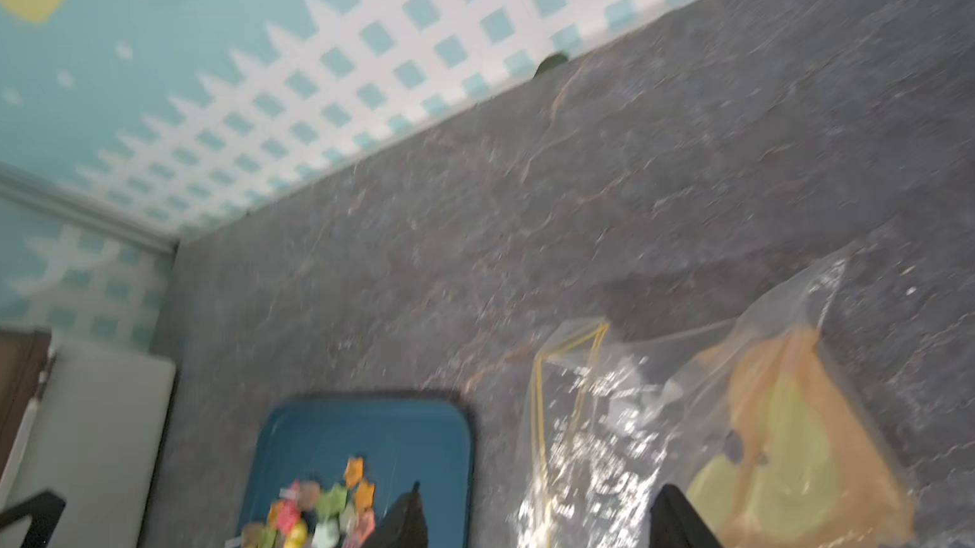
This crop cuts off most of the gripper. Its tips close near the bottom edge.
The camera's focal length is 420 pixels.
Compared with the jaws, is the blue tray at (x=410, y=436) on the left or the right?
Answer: left
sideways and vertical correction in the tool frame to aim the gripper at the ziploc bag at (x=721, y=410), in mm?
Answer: right 122 and down 105
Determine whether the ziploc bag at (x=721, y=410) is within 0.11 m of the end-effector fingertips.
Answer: No.
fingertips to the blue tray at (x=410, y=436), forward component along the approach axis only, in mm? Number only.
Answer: 217
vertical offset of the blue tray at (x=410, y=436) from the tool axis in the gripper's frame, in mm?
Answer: down 193
